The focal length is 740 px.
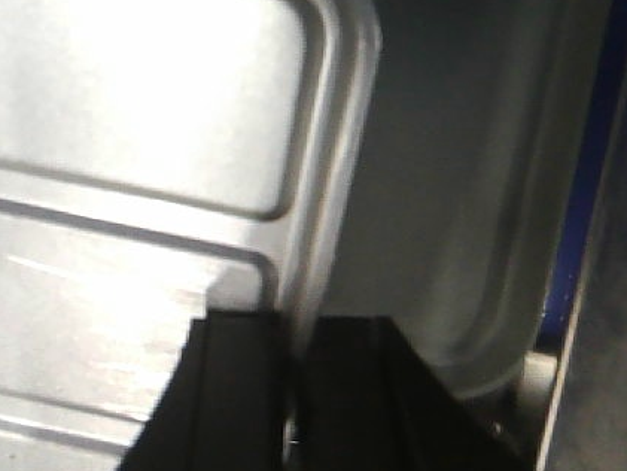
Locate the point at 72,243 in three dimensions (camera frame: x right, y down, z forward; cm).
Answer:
(-4.2, 0.1, 12.7)

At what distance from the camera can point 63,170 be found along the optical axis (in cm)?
12.2

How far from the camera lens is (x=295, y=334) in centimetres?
11.3

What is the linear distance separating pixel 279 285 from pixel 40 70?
52 mm

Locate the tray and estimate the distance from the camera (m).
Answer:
(61, 134), 0.120 m

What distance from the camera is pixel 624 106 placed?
0.775 feet

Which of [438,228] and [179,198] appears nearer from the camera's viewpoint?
[179,198]

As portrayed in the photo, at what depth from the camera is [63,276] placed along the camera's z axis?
129 mm

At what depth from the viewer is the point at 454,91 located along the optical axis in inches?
9.82

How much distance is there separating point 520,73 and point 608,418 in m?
0.12

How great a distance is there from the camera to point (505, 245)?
0.26m

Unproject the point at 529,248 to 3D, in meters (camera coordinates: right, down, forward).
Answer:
(0.075, 0.004, 0.262)

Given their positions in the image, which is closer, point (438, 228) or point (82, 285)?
point (82, 285)

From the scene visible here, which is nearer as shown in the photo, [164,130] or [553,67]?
[164,130]

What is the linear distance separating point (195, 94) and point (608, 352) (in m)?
0.18

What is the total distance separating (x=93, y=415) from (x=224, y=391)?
5.3 cm

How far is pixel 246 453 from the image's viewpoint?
3.27 inches

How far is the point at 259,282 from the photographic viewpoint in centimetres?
12.0
